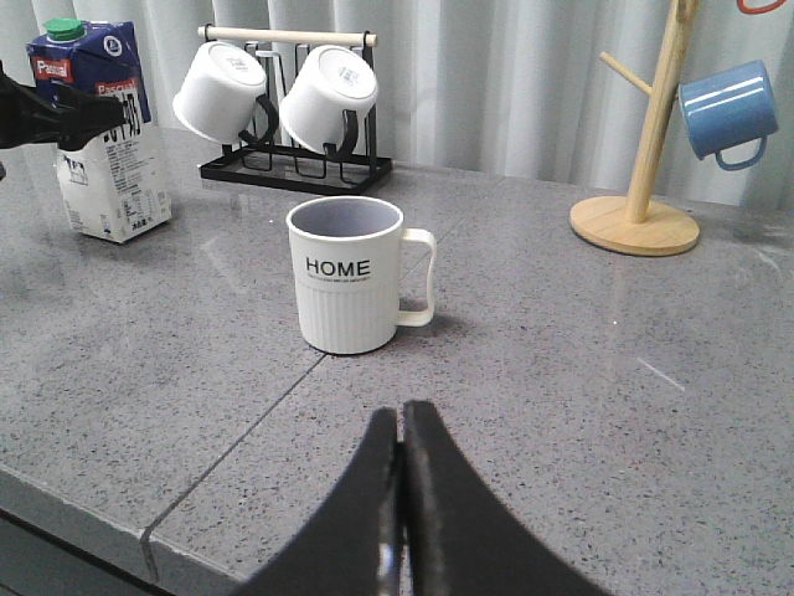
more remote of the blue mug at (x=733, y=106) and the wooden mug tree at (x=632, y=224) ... wooden mug tree
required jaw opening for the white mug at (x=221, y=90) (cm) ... 8.5
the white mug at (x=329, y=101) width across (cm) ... 8.6
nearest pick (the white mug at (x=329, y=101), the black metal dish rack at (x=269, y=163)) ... white mug
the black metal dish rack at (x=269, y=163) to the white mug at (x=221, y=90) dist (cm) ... 16.2
